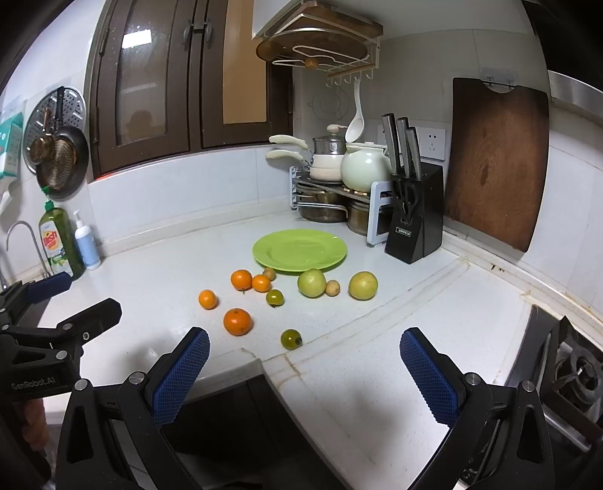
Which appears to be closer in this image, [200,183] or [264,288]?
[264,288]

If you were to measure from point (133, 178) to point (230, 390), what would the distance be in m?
0.662

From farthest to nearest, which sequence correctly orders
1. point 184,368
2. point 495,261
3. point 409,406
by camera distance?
point 495,261 → point 409,406 → point 184,368

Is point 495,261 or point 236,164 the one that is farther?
point 236,164

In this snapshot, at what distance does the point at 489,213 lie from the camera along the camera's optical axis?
42.1 cm

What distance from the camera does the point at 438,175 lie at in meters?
0.444

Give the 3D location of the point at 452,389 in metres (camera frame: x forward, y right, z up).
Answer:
(0.060, 0.052, -0.046)

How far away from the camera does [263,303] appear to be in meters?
0.397

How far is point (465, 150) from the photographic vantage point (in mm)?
425

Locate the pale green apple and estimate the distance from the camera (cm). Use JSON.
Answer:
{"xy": [311, 282], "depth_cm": 38.9}

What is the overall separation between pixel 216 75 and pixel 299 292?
2.535 feet

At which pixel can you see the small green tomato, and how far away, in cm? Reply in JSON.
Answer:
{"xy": [291, 339], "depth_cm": 30.2}

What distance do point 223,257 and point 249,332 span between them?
0.268 meters

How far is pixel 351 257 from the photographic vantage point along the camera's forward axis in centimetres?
54.3

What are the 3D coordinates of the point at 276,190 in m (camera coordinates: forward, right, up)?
(0.832, -0.105, 0.255)

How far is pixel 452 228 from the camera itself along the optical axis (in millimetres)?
561

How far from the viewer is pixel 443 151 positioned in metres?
0.502

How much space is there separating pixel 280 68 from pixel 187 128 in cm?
42.4

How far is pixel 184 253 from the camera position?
569 mm
